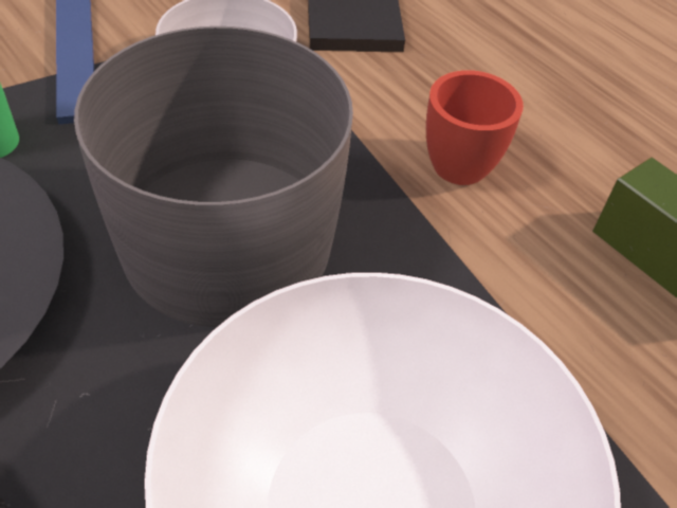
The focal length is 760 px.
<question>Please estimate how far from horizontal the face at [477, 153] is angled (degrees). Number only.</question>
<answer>85</answer>
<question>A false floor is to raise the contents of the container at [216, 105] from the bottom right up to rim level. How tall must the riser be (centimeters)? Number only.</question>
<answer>7.8</answer>
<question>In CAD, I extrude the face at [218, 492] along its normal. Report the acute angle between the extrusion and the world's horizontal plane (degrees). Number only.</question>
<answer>52</answer>
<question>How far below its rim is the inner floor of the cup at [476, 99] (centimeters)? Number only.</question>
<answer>4.5</answer>
